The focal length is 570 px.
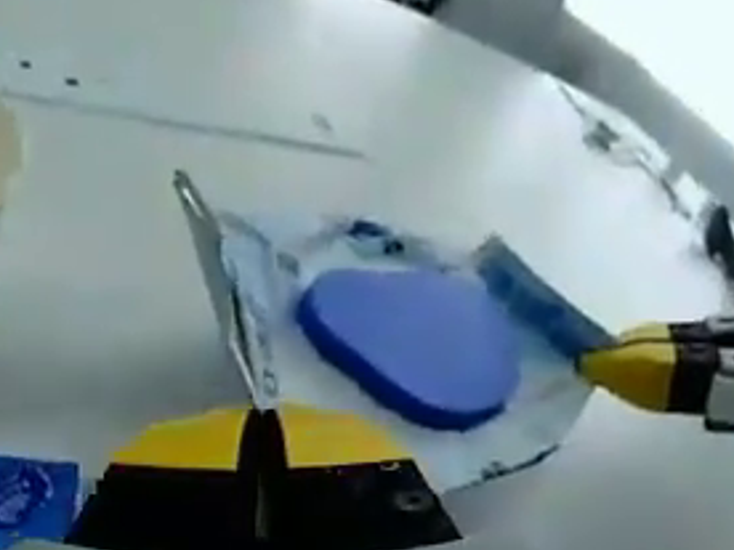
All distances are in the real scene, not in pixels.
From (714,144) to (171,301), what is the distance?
234.2cm

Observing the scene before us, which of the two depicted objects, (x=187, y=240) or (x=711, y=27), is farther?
(x=711, y=27)

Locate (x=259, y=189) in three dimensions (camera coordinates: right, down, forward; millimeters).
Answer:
(-63, -50, 327)

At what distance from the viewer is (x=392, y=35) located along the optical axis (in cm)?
77.5

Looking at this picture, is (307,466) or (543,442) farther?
(543,442)

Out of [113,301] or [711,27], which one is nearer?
[113,301]

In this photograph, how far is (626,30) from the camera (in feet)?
7.23

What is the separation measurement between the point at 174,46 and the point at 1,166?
0.32 meters

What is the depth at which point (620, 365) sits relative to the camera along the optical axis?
0.24 m

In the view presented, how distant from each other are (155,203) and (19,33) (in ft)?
0.59

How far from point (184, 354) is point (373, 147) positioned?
284 millimetres

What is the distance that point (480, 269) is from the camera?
0.27 metres

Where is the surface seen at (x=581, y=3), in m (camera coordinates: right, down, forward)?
(1.087, -1.215, 2.356)

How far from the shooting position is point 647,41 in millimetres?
2135

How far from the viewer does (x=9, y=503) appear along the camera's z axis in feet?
0.38

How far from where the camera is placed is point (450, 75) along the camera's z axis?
0.78m

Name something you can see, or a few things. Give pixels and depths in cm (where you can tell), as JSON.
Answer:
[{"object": "white table", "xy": [136, 22], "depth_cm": 40.3}, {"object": "clear packet", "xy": [402, 346]}]

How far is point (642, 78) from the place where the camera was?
216.8 centimetres
